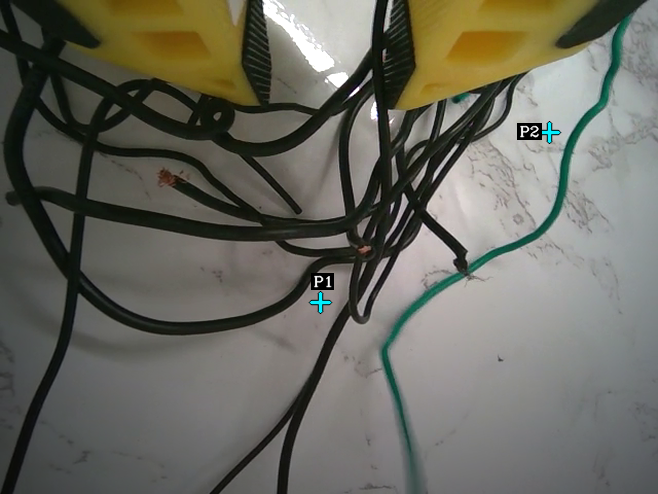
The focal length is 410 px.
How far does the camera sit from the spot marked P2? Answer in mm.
157
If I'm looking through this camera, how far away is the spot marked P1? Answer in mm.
118
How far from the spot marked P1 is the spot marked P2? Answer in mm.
114
